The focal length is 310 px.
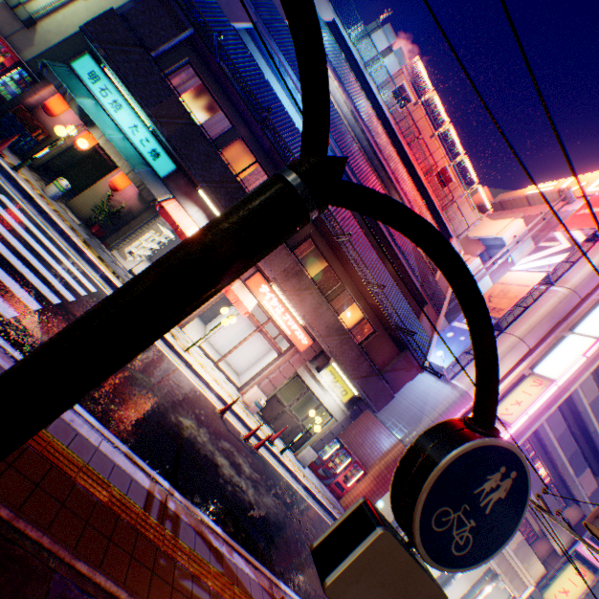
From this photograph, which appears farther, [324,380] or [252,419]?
[324,380]

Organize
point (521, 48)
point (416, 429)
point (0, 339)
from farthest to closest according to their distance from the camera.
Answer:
point (416, 429)
point (0, 339)
point (521, 48)

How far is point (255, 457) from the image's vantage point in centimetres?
1043

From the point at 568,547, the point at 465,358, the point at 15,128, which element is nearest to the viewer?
the point at 15,128

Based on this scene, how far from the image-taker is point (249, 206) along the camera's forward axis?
0.80 m

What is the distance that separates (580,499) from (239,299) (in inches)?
1028

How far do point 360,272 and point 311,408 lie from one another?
8.33m

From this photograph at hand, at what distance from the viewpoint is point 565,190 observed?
22.7 metres

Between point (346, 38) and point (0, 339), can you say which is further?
point (346, 38)

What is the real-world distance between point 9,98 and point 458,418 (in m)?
16.3

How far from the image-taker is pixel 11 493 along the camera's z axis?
9.80 ft

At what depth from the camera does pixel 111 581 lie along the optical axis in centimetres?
322

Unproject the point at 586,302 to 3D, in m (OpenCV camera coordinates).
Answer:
(16.67, 0.19, 17.73)

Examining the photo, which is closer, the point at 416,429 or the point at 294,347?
the point at 294,347

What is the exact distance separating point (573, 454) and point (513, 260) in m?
13.3

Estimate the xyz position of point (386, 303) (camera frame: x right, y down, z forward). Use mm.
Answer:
(3911, 192, 13783)

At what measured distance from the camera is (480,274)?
22.0 meters

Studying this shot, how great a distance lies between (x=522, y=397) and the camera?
1628cm

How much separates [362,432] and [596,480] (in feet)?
62.3

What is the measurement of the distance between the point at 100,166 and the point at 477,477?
1771 centimetres

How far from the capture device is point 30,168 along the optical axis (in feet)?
34.8

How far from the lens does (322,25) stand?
16058 mm

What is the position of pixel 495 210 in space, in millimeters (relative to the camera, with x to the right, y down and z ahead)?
(18741, -8473, 29199)
